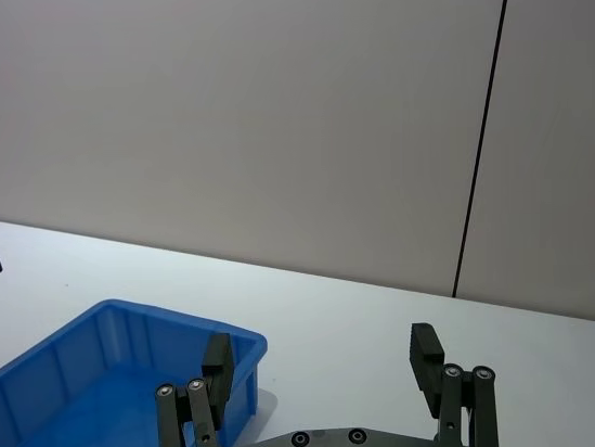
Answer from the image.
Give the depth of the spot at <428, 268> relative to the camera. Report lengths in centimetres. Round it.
Its depth is about 56 centimetres.
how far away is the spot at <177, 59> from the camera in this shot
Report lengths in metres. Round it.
I'd estimate 0.58 metres.
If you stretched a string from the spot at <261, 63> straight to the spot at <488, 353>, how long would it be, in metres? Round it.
roughly 0.43 metres
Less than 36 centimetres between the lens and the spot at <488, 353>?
No.
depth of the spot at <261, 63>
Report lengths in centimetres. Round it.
Somewhere near 54 centimetres.
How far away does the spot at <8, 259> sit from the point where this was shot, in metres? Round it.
About 0.65 metres.
